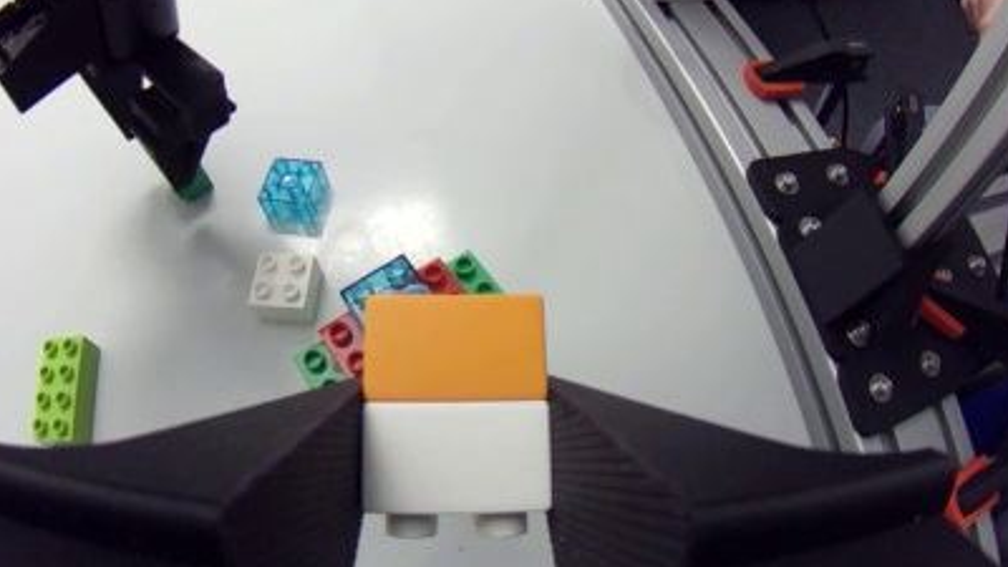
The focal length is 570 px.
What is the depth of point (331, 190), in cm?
34.0
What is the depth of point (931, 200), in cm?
16.8
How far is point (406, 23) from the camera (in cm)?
42.5
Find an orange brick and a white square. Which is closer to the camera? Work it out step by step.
Orange brick: at (454, 343), depth: about 9.6 cm
White square: at (286, 288), depth: about 28.0 cm
Compare the depths: 9.6 < 28.0
Answer: orange brick
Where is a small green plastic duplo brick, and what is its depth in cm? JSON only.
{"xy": [66, 371], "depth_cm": 26.0}
